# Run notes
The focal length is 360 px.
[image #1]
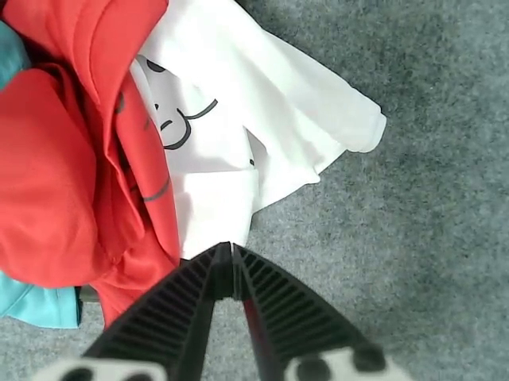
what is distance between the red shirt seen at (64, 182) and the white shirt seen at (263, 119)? 101 mm.
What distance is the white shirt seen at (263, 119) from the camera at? 194 mm.
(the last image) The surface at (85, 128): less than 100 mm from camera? No.
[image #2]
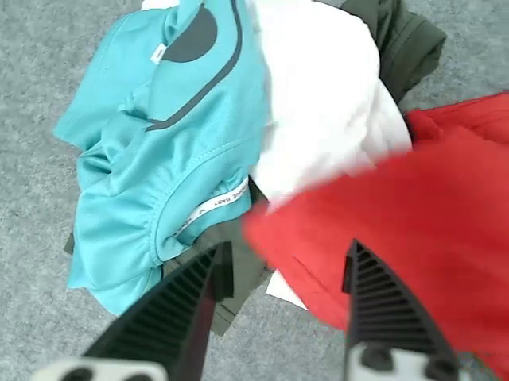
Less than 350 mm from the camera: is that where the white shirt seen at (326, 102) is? Yes.
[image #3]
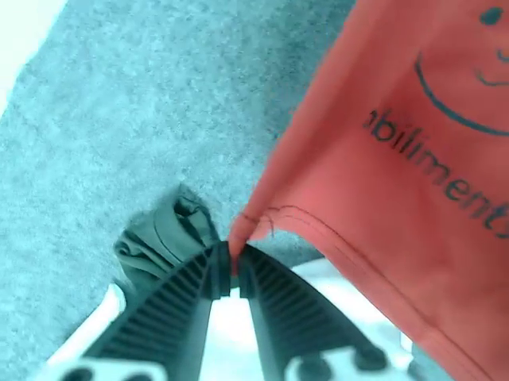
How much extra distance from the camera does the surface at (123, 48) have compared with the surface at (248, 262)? 153 mm.
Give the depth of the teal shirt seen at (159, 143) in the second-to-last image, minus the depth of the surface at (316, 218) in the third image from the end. -37 mm.
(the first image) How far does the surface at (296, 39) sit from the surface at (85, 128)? 131 mm.
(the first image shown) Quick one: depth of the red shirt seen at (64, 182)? 147 mm.
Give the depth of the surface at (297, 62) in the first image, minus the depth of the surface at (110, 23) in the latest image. -74 mm.
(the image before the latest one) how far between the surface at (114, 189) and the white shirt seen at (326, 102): 139 mm.
